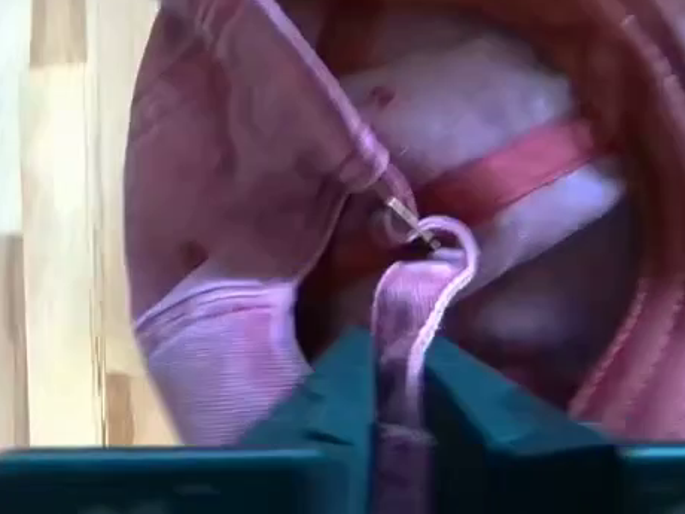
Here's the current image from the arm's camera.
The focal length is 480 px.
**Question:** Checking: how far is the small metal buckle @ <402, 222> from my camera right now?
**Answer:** 117 millimetres

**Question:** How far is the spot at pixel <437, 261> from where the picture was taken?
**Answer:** 113 millimetres

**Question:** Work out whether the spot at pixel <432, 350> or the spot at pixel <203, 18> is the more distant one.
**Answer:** The spot at pixel <203, 18>

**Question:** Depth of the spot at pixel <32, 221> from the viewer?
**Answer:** 208 millimetres

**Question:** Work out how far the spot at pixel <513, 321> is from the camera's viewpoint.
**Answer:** 140 millimetres

